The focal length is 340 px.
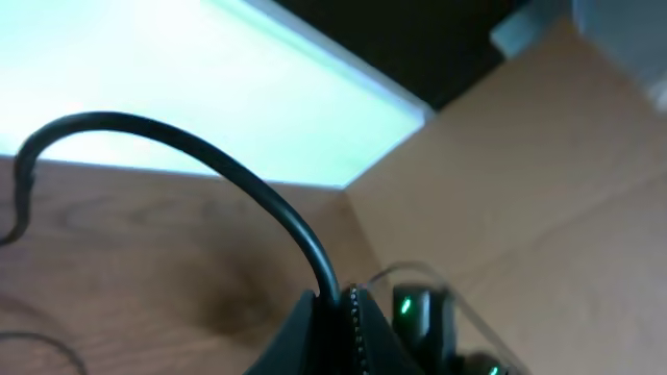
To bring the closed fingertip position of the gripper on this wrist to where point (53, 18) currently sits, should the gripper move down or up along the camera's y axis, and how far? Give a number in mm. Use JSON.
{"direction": "up", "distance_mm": 218}

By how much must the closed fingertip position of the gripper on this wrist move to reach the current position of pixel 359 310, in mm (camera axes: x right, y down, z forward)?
(6, -5, -18)

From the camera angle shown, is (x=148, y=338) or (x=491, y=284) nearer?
(x=148, y=338)

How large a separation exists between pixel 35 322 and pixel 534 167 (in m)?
0.97

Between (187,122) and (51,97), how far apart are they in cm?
18.4

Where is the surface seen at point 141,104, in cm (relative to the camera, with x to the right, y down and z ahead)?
(-29.4, -12.6, 50.8)

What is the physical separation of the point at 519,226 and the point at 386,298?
40.7 centimetres

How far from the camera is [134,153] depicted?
0.59 metres

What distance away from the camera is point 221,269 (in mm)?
637

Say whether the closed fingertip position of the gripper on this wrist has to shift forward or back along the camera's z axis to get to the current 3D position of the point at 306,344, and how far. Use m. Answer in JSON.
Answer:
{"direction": "back", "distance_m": 0.030}

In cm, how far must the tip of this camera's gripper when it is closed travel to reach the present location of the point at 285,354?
3.6

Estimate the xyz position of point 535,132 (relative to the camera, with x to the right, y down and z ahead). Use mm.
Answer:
(489, -135, 826)

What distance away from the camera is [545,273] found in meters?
0.80

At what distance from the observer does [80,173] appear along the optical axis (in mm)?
544

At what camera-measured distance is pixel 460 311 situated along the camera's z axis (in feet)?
2.97

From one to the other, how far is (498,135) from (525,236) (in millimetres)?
264

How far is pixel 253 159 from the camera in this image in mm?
771

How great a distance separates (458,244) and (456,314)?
187mm

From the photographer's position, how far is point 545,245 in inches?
31.70

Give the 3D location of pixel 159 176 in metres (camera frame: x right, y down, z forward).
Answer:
(-0.340, -0.022, 0.651)

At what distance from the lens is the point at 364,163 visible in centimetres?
106.0

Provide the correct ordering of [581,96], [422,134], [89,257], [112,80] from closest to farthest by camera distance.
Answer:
[112,80] → [89,257] → [581,96] → [422,134]

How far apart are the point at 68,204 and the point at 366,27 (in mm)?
618

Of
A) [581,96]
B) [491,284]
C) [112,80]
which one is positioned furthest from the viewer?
[491,284]

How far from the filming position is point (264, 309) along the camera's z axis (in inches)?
25.75

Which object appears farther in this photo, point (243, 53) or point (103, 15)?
point (243, 53)

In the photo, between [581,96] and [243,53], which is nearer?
[243,53]
